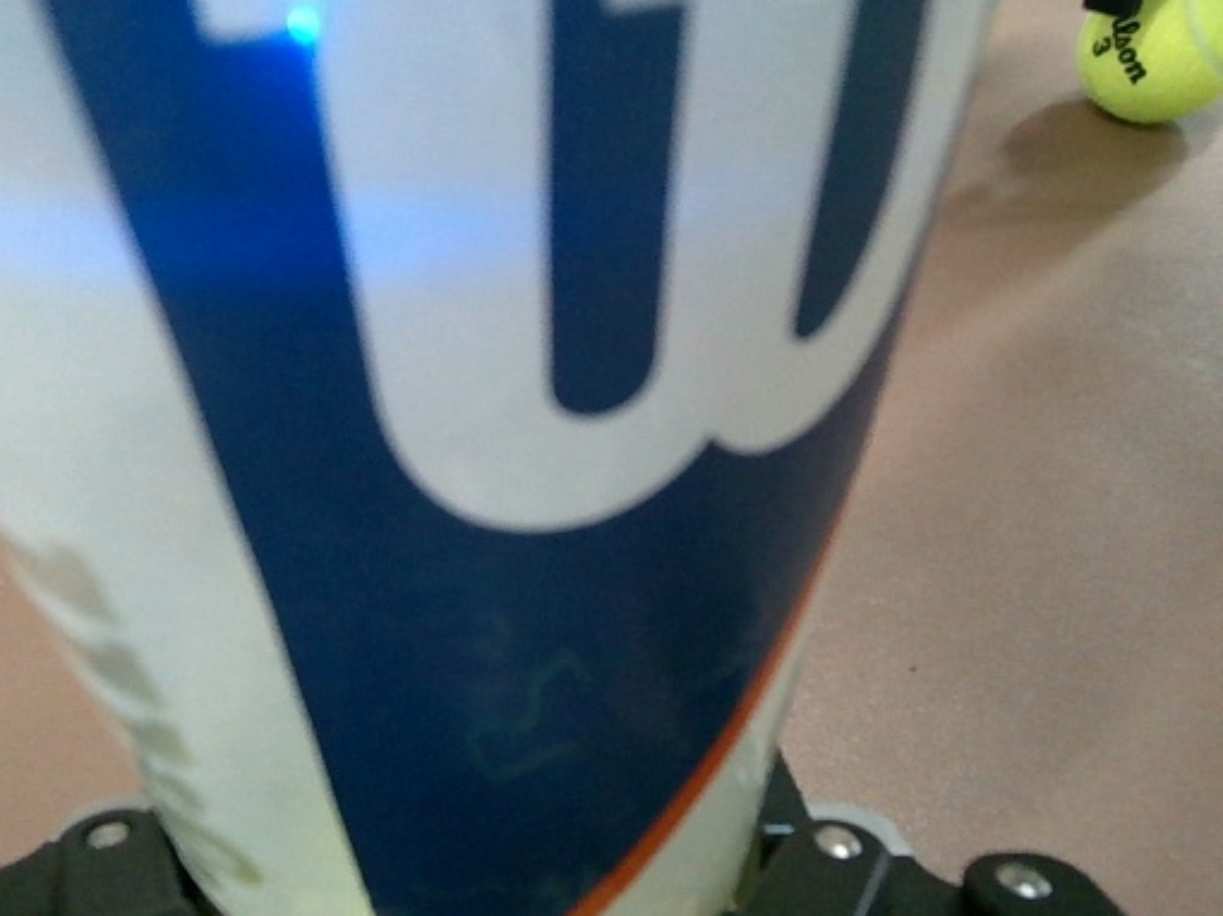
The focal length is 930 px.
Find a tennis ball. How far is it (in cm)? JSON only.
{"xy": [1161, 63], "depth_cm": 40.9}
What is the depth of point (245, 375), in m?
0.061
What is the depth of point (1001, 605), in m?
0.240
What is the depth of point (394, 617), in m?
0.071
